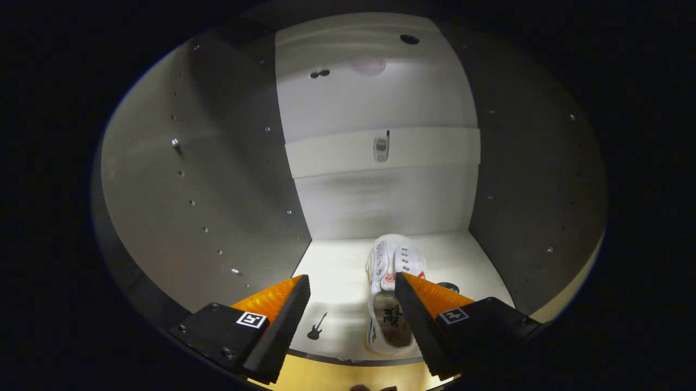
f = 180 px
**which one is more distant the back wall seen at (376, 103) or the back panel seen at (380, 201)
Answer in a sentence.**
I think the back panel.

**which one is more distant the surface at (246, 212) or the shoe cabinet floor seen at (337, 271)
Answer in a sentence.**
I think the shoe cabinet floor seen at (337, 271).

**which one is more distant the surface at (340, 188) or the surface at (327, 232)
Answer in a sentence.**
I think the surface at (327, 232).

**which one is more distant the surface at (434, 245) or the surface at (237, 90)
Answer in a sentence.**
I think the surface at (434, 245).

